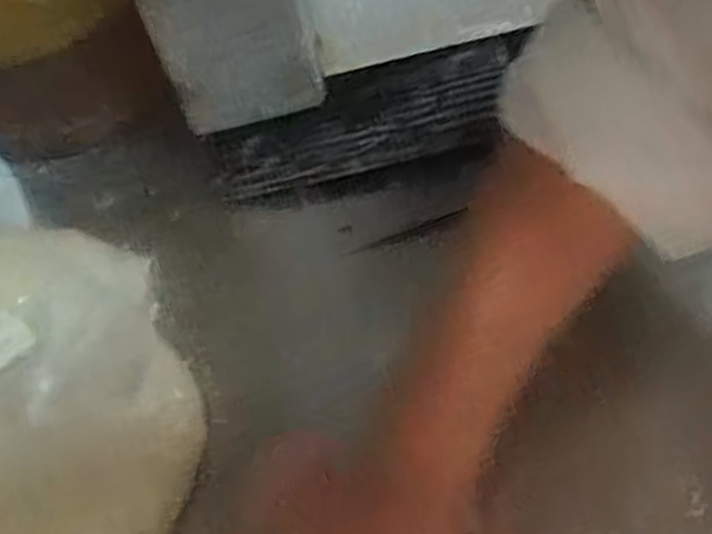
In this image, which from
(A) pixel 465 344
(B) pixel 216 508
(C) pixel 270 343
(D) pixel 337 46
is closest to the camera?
(A) pixel 465 344

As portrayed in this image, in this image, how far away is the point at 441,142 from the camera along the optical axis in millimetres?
503

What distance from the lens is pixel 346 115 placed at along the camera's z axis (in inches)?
20.76

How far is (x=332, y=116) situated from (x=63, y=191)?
0.551ft

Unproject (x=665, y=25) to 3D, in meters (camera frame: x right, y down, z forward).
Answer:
(0.109, -0.085, 0.294)

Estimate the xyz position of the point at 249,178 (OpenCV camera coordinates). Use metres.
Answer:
(-0.063, -0.053, 0.529)

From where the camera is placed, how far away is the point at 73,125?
1.798ft

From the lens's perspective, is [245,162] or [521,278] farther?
[245,162]

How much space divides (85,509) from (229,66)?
250 millimetres

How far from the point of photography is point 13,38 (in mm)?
494

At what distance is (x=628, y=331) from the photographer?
45.4 cm

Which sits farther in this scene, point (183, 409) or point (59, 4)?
point (59, 4)

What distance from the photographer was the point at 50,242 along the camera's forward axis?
1.594 feet

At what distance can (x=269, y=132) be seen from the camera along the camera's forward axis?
1.743 ft

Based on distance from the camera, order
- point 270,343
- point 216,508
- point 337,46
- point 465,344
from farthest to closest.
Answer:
point 337,46, point 270,343, point 216,508, point 465,344

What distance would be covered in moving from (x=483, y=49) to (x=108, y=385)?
295 millimetres

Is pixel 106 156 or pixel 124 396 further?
pixel 106 156

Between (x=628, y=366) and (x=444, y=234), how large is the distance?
0.412 ft

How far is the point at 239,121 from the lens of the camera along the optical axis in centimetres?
52.5

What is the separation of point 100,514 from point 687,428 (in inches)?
11.84

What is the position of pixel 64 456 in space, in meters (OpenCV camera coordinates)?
(-0.131, 0.086, 0.402)

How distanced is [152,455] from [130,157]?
0.696 ft

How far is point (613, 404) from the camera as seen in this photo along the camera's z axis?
1.505 ft
